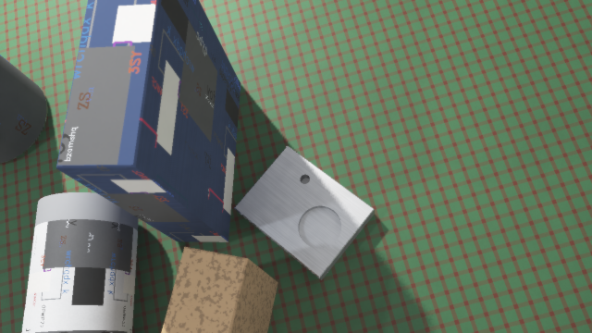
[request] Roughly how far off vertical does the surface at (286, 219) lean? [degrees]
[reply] 90°
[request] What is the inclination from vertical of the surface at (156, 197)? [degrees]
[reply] 0°
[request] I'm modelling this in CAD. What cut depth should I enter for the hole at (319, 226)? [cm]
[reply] 0.4 cm
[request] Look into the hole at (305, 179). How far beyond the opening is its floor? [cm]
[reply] 0.6 cm
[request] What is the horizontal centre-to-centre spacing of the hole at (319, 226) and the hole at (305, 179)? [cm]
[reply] 3.0 cm
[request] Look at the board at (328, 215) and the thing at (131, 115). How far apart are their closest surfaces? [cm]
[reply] 0.4 cm
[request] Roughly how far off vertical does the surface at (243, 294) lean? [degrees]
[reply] 1°
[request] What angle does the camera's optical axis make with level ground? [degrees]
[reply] 69°
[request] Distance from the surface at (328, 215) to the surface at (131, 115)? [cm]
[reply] 14.7 cm
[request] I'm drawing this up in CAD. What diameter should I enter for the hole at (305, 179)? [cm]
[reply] 0.6 cm
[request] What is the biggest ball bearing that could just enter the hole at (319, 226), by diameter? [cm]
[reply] 2.5 cm
